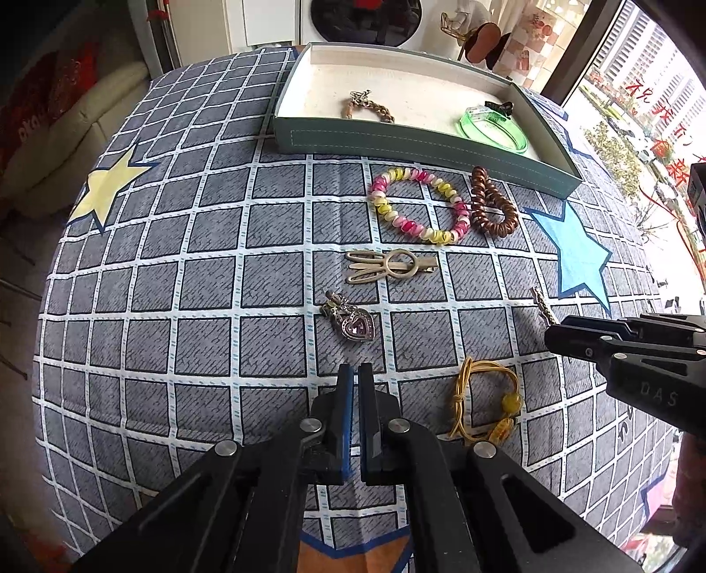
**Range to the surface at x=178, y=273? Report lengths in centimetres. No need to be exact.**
The depth is 15 cm.

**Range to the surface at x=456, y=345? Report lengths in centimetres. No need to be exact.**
The depth is 15 cm.

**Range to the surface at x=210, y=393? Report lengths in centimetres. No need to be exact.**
The depth is 13 cm.

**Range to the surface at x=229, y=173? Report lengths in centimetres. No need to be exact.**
The depth is 18 cm.

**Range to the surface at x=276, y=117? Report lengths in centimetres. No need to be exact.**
The depth is 15 cm.

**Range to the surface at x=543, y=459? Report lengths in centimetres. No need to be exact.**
The depth is 13 cm.

